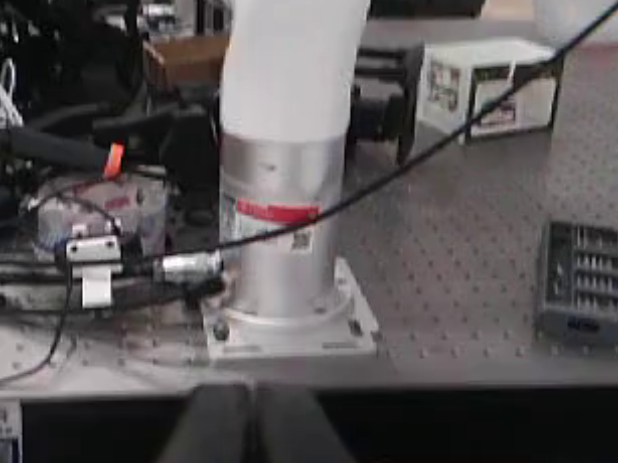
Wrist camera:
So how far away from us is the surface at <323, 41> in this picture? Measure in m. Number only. 0.671
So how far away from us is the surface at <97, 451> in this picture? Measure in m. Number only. 0.706
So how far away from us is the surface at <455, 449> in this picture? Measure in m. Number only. 0.749
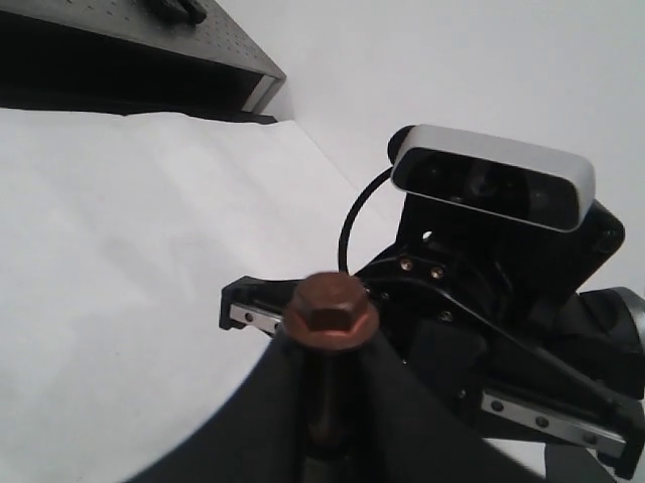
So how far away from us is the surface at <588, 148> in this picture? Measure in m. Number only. 0.658
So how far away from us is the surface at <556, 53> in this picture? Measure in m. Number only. 0.656
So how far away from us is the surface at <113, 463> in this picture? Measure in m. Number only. 0.272
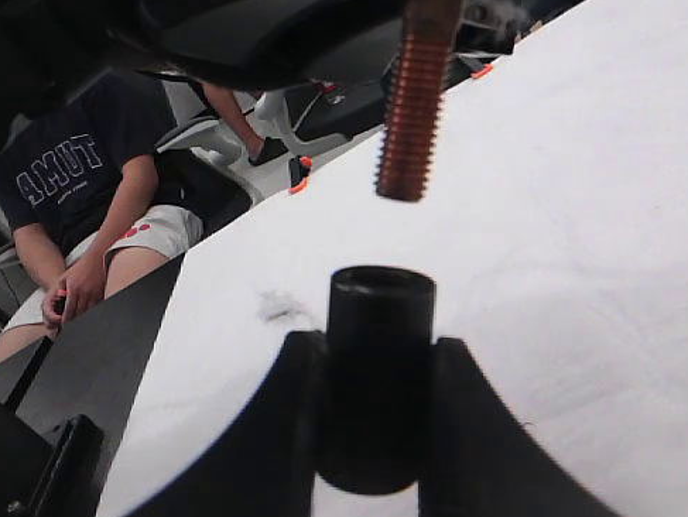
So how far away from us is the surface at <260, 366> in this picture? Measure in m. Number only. 0.438
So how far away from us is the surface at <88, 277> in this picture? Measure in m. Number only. 1.445
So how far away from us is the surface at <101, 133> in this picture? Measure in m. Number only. 1.638
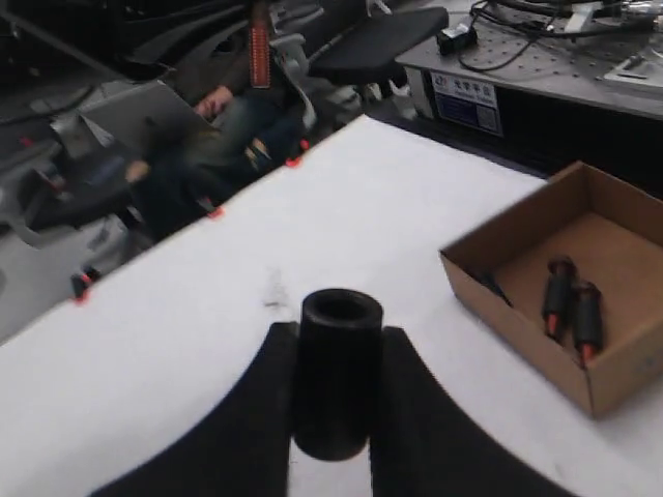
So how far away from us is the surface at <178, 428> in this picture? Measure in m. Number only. 0.422
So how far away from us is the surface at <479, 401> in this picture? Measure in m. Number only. 0.348
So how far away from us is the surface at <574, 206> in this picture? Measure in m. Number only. 0.444
